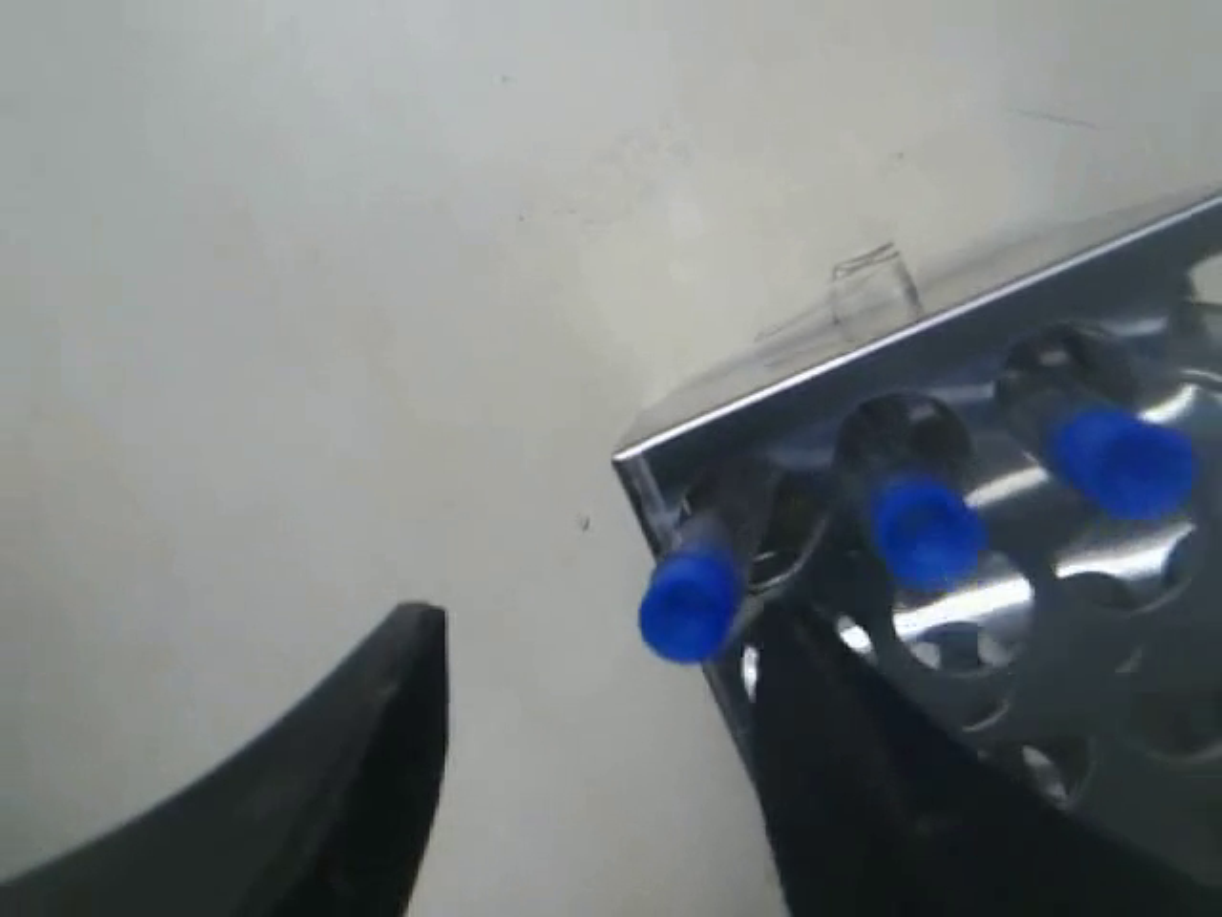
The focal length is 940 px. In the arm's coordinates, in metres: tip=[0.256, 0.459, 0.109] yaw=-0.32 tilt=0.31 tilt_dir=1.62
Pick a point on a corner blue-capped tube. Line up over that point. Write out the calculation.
Corner blue-capped tube: at (688, 602)
Where the gripper would land: (650, 519)
Gap right in the picture ~ 0.010 m
Gap up in the picture ~ 0.012 m, ignoring height (the point only appears below the landing spot because of the viewpoint)
Picture right, in the arm's axes = (cos(yaw), sin(yaw)) = (cos(-0.32), sin(-0.32)) = (0.949, -0.315)
Picture up, in the arm's axes = (-sin(yaw), cos(yaw)) = (0.315, 0.949)
Move = gap right * picture right + gap up * picture up = 0.010 * (0.949, -0.315) + 0.012 * (0.315, 0.949) = (0.013, 0.008) m
Goal = tip + move = (0.256, 0.459) + (0.013, 0.008) = (0.269, 0.467) m
Length of the move = sqrt(0.013**2 + 0.008**2) = 0.015 m
Lined up before the move (within 0.02 m)? 0.015 < 0.02, so yes
